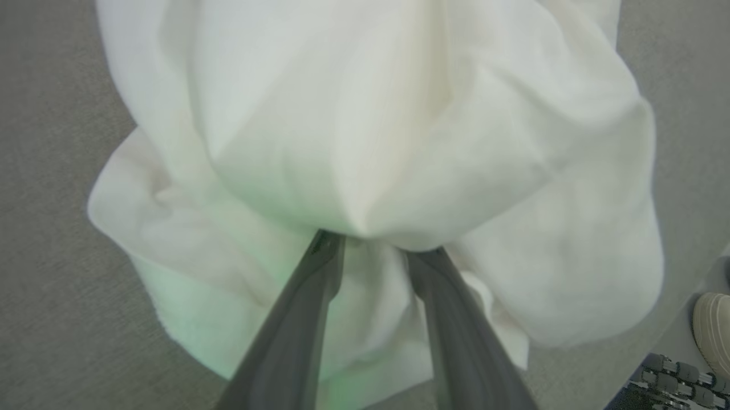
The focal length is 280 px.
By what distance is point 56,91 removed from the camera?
129mm

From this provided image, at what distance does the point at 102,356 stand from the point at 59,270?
4.0 centimetres

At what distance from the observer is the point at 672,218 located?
0.17 m

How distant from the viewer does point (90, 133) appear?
12.5cm

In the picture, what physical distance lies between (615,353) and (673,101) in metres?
0.18

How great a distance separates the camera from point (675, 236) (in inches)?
6.54

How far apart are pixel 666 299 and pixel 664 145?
0.10m

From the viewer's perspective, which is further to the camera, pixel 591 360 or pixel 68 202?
pixel 591 360

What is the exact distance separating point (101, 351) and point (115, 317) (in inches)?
0.53

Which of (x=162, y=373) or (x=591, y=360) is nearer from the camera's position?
(x=162, y=373)

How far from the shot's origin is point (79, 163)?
0.12 m

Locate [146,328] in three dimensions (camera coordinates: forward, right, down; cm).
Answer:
(10.7, -8.7, 5.3)

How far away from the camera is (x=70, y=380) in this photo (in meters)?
0.10

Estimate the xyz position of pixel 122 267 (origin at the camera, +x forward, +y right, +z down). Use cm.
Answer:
(11.2, -10.0, 3.0)

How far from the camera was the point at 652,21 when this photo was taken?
0.674 ft

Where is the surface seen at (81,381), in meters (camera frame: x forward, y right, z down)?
(0.100, -0.109, 0.072)

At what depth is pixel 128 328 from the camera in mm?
106

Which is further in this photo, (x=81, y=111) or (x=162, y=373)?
(x=81, y=111)

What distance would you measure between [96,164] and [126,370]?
0.292ft

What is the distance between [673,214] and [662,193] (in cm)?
1.7

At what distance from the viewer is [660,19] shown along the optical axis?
209 millimetres
